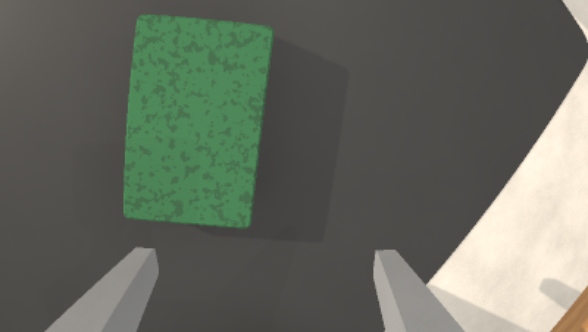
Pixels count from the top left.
Measured from the camera, the sponge at pixel [194, 119] is 178 millimetres away.
In camera coordinates, the spot at [174, 300] has a depth of 220 millimetres.
From where the picture was taken, the spot at [90, 285] is about 210 millimetres away.
The camera sees the spot at [559, 19] at a depth of 222 millimetres.
The spot at [274, 6] has a depth from the camera of 196 millimetres.
The estimated distance from the sponge at pixel [194, 119] to the spot at [190, 13] is 56 millimetres.
